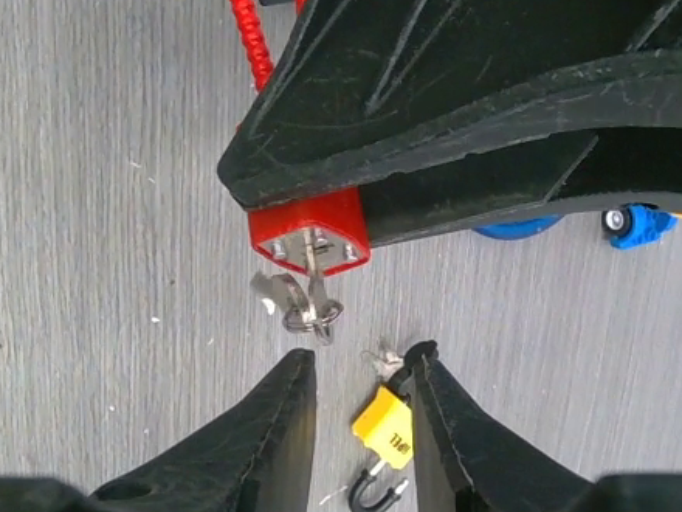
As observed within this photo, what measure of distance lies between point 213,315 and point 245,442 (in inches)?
10.75

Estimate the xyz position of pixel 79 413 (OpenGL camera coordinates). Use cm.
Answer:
(-12.8, -7.8, -33.3)

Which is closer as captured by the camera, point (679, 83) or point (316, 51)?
point (679, 83)

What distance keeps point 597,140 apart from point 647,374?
1.688 ft

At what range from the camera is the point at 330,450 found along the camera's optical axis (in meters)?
0.421

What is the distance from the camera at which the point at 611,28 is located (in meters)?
0.112

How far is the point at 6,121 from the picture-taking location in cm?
29.0

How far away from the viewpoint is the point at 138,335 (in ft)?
1.117

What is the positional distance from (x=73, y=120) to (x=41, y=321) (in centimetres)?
9.3

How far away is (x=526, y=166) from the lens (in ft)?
0.513

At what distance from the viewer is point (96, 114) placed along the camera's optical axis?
0.308 meters

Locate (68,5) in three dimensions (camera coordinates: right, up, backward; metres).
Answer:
(-0.114, 0.105, -0.293)

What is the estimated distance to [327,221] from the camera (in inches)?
5.79

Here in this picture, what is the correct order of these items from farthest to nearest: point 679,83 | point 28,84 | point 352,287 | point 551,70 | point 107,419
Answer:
point 352,287 > point 107,419 > point 28,84 > point 551,70 > point 679,83

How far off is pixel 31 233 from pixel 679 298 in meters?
0.535

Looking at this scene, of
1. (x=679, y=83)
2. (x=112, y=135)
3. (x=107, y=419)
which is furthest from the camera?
(x=107, y=419)

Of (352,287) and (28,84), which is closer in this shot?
(28,84)

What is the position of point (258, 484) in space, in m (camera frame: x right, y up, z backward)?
(-0.010, -0.027, -0.077)

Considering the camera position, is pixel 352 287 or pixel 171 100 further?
pixel 352 287

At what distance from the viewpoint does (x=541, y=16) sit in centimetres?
11.8

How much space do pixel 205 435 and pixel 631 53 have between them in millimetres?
83

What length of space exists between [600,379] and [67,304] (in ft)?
1.415

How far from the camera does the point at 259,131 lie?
14.3 centimetres
